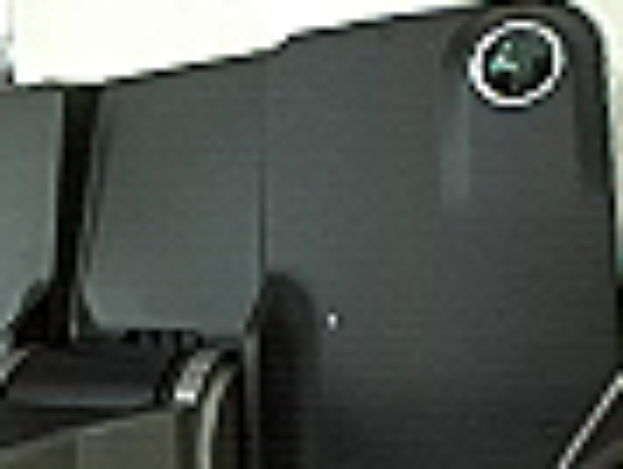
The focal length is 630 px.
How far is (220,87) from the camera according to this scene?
1.758 feet

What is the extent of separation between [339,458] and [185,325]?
0.166 metres

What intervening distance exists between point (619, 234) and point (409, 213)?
12.4cm

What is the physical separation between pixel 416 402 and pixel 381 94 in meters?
0.208

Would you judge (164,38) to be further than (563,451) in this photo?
Yes

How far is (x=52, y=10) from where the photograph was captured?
869 millimetres

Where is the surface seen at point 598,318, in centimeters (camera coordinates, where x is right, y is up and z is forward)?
(17.1, -5.1, 39.8)

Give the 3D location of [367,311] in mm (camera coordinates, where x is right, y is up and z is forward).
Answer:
(36, -51, 422)

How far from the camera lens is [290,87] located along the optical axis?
1.530 feet

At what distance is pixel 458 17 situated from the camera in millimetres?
442

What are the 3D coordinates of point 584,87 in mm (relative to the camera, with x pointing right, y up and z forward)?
(168, 91, 419)

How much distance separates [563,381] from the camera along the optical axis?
15.55 inches

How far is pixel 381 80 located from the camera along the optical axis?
44.9cm

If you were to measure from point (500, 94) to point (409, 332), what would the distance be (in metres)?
0.165

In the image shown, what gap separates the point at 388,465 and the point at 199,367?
13.5 cm

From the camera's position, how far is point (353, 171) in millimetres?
443

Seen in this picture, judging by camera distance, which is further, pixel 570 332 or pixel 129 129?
pixel 129 129

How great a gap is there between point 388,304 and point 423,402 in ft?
0.216

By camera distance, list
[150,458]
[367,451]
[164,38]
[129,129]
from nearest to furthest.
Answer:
[150,458]
[367,451]
[129,129]
[164,38]

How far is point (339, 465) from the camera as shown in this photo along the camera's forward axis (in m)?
0.406

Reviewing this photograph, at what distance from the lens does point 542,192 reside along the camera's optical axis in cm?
41.5

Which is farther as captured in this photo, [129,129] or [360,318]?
[129,129]

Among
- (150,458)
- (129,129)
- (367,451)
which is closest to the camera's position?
(150,458)
